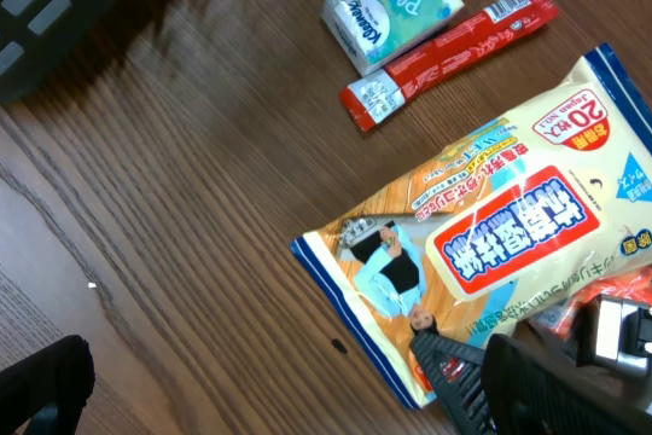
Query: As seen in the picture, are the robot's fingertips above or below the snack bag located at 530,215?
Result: In the picture, the robot's fingertips are below the snack bag located at 530,215.
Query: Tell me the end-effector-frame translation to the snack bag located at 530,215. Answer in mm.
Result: The hand-frame displacement from the fingertips to the snack bag located at 530,215 is 141 mm to the right, 26 mm down and 133 mm forward.
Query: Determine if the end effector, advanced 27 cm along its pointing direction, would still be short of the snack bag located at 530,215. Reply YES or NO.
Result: NO
